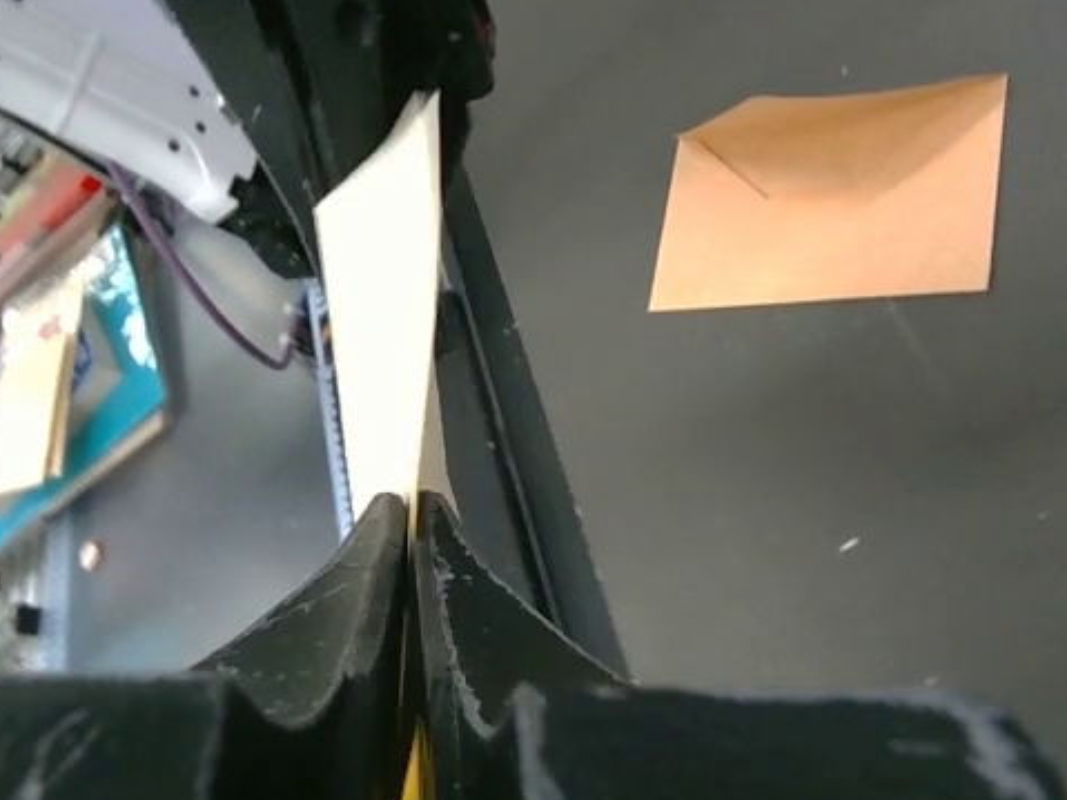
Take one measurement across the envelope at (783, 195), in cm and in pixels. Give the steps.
Physical span ≈ 16.2 cm
Edge pixels: (667, 203), (996, 183)
Span in pixels = √((996 − 667)² + (203 − 183)²) = 330 px
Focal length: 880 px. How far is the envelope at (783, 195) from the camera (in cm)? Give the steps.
Distance from the camera = focal length × physical span / span in pixels = 880 × 16.2 / 330 = 43.2 cm
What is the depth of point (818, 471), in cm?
39.5
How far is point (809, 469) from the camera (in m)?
0.398
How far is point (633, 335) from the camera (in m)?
0.487
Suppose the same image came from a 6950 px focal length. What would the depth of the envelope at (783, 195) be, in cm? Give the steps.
Distance from the camera = focal length × physical span / span in pixels = 6950 × 16.2 / 330 = 341.2 cm
